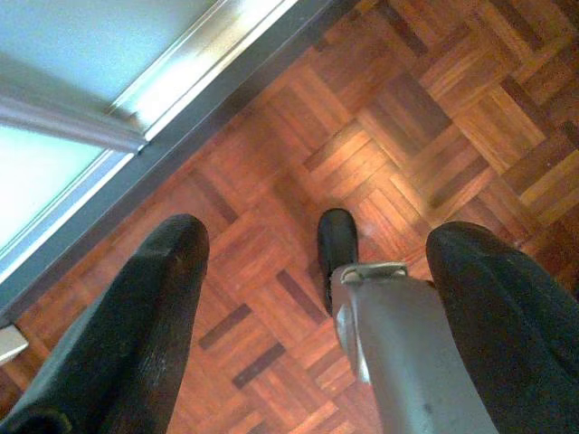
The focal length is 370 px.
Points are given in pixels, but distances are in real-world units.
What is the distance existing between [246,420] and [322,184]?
46.6 cm

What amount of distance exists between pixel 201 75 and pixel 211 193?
205 millimetres

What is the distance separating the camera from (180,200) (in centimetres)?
66.6

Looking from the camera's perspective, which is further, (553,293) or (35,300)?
(35,300)

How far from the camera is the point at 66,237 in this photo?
579 millimetres

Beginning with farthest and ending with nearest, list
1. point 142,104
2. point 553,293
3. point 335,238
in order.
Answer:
1. point 335,238
2. point 142,104
3. point 553,293

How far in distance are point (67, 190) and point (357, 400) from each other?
0.60 metres

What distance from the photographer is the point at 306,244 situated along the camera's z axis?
66.3cm

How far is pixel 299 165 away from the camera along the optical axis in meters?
0.65

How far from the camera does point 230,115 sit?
63.0 cm

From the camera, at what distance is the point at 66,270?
2.201 feet

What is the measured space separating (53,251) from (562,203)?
856mm

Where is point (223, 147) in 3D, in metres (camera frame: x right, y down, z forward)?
(-0.122, -0.121, 0.656)

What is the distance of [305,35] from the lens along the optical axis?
0.59 m

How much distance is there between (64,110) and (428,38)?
0.57 metres

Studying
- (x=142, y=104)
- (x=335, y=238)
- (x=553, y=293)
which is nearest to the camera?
(x=553, y=293)

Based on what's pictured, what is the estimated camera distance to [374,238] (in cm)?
65.7

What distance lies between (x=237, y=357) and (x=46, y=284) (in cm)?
37.1

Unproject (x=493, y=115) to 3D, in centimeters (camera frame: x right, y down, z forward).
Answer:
(34.7, -17.4, 63.2)

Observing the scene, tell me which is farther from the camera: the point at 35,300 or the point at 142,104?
the point at 35,300

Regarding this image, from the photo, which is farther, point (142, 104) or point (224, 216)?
point (224, 216)

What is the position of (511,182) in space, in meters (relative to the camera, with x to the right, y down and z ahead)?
(0.382, -0.059, 0.638)

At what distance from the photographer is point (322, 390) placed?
67.9cm
